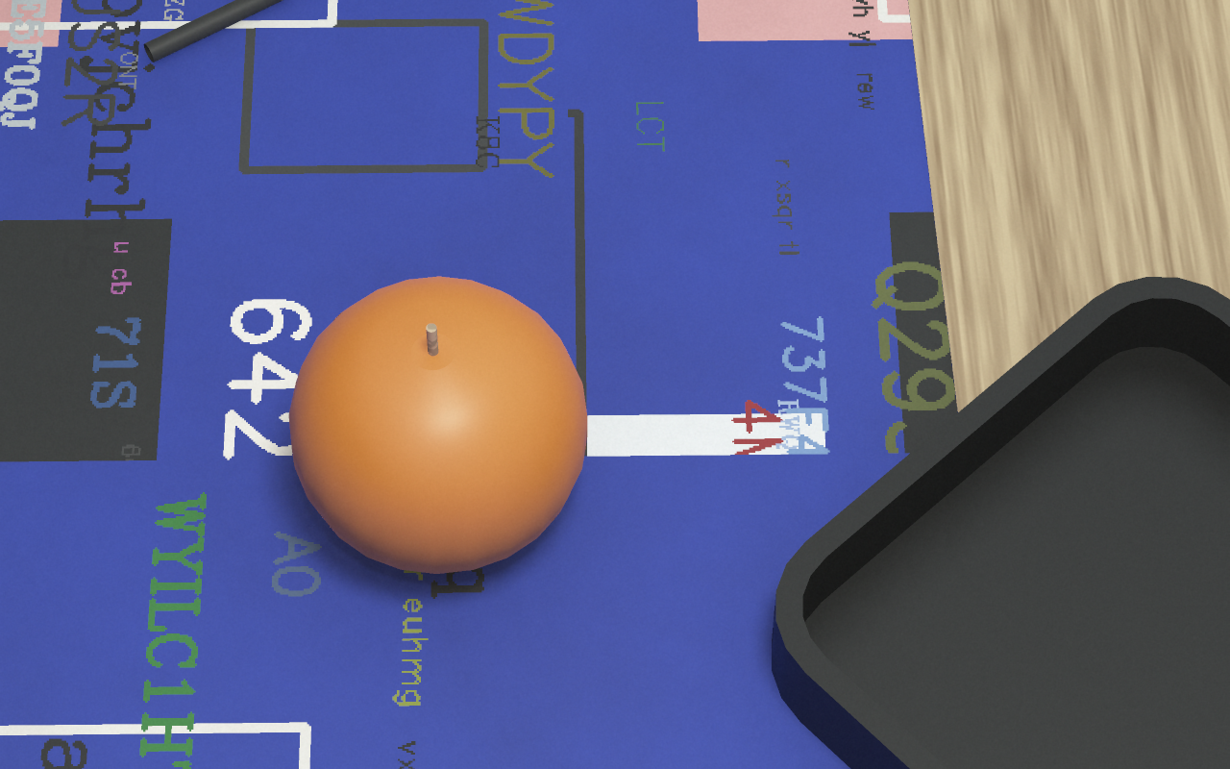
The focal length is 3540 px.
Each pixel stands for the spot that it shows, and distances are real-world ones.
From point (x=749, y=246) to point (x=424, y=63) it is 104 mm.
In this image, the depth of point (x=1108, y=701) is roughly 845 mm.
Looking through the camera, point (x=424, y=63) is about 950 mm away.
